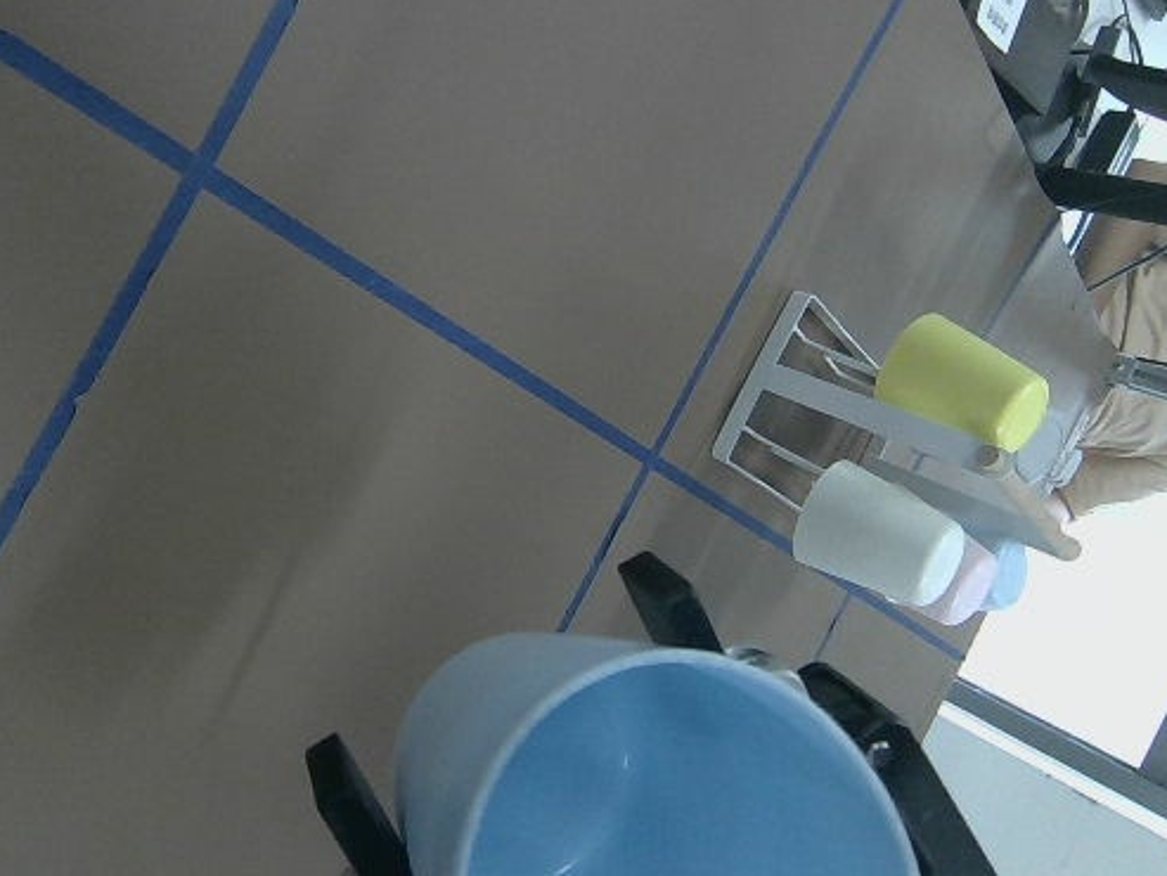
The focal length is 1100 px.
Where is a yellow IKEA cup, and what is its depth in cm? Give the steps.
Pixel: (948, 377)
Opposite edges: (946, 425), (986, 345)
Size in the image = √((986 - 946)² + (425 - 345)²) = 89 px
Physical size ≈ 5.9 cm
Depth = focal length · physical size / size in the image = 1100 · 5.9 / 89 = 72.9 cm
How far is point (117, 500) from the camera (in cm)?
46.4
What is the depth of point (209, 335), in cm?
46.7
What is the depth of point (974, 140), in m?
0.876
